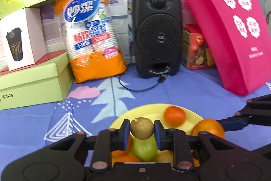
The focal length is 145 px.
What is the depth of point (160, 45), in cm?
33.6
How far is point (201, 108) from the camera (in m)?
0.282
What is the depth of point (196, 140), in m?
0.093
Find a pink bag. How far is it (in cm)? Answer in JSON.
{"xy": [231, 33], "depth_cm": 28.2}
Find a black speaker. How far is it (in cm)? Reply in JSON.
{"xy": [157, 33], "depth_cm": 32.0}
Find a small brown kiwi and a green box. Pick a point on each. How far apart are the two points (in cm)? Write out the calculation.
Small brown kiwi: pixel (141, 127), depth ~ 14.1 cm
Green box: pixel (27, 85), depth ~ 25.9 cm
Offset in the image plane ~ 26.7 cm
Depth offset = 25.9 - 14.1 = 11.8 cm
Straight-line distance = sqrt(offset in the image plane**2 + depth offset**2) = sqrt(26.7**2 + 11.8**2) = 29.2 cm
